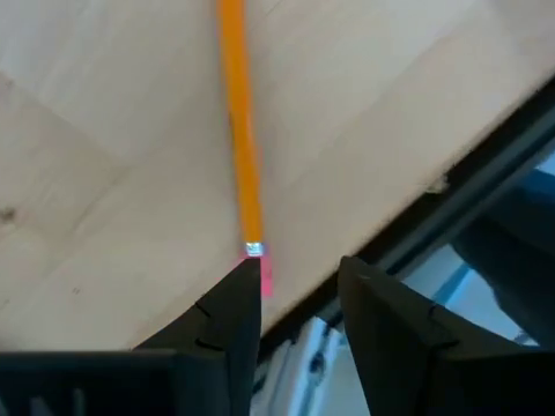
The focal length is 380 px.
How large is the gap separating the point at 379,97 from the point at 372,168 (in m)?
0.027

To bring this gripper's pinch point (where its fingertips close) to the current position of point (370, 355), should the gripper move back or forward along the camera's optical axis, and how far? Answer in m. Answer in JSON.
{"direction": "back", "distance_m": 0.028}

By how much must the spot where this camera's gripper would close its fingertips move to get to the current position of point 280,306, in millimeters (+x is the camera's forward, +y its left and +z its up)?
(62, 5, -25)

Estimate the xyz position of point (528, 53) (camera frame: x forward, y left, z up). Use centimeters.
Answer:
(14.4, -9.5, 5.8)

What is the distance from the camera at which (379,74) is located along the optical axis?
133 mm

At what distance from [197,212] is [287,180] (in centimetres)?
3.6

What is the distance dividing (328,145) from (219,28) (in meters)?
0.056

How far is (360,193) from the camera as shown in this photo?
15.4 centimetres

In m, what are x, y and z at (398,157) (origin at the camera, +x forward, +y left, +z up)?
(0.151, -0.048, 0.020)

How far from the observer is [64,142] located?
0.118 metres

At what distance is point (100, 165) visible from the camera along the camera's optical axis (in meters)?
0.124

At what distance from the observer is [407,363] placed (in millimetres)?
65

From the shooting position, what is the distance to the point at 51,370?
34 mm

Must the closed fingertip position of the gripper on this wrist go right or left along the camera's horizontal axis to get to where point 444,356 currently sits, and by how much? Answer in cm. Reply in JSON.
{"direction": "right", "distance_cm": 1.9}

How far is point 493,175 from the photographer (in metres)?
0.164

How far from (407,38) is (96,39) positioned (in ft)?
0.330

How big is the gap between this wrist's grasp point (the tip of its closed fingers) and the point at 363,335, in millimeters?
29

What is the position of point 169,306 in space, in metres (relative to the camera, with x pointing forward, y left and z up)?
(0.157, 0.046, -0.042)

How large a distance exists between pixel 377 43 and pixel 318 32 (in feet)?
0.070

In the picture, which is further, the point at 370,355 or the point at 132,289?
the point at 132,289

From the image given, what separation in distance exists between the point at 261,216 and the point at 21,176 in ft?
0.274

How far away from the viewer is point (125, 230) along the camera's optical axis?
137mm

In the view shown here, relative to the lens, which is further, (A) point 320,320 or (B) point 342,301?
(A) point 320,320

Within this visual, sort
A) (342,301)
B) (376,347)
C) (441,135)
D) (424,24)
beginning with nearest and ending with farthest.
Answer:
(376,347), (342,301), (424,24), (441,135)

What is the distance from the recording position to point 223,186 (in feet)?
0.454

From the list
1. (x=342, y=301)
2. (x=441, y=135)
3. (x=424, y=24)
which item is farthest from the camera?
(x=441, y=135)
